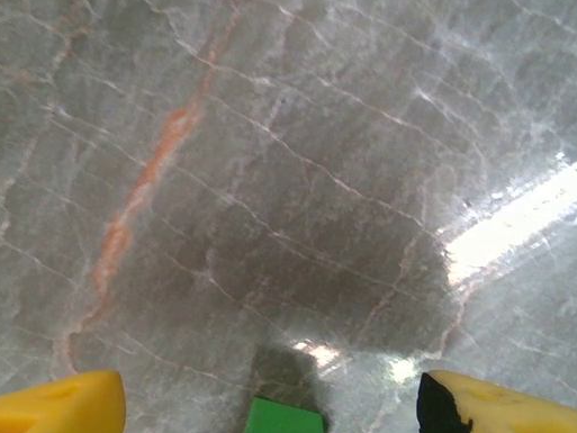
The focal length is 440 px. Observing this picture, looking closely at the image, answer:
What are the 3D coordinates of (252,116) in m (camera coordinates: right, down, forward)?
(-0.009, -0.023, 0.104)

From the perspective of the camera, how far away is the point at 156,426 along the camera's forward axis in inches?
4.79

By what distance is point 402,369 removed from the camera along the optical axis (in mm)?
116

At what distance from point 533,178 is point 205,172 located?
77 millimetres

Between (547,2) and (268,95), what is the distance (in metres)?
0.062

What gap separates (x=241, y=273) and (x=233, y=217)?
0.015 m

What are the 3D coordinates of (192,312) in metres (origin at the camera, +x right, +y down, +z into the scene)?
(-0.025, 0.025, 0.115)

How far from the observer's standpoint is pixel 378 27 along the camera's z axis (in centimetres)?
10.0

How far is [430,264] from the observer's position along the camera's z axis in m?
0.111

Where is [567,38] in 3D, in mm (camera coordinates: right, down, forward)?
(60, -38, 100)

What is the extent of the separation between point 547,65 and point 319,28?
50 mm

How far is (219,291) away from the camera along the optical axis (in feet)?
0.371

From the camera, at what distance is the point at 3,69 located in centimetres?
10.3

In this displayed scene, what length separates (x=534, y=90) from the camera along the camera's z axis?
0.336ft

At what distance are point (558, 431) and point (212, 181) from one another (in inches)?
3.27

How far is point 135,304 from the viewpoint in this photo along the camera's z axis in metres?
0.114

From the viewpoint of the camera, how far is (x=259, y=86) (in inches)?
4.06

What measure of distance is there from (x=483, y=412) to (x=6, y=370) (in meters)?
0.122
